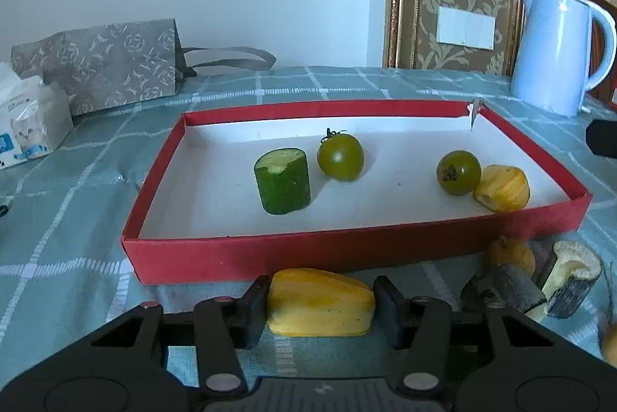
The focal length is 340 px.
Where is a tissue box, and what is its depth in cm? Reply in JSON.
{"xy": [45, 127], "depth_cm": 28.9}
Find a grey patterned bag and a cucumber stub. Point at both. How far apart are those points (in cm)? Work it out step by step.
Grey patterned bag: at (107, 66), depth ≈ 38.6 cm
Cucumber stub: at (282, 169), depth ≈ 19.8 cm
Offset in the image plane ≈ 33.9 cm
Depth offset = 38.6 − 19.8 = 18.8 cm
Total distance = √(offset in the image plane² + depth offset²) = √(33.9² + 18.8²) = 38.8 cm
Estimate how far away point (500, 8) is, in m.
0.67
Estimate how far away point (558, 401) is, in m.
0.04
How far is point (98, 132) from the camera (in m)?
0.35
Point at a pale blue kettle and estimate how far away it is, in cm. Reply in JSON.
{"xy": [552, 78], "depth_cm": 47.1}
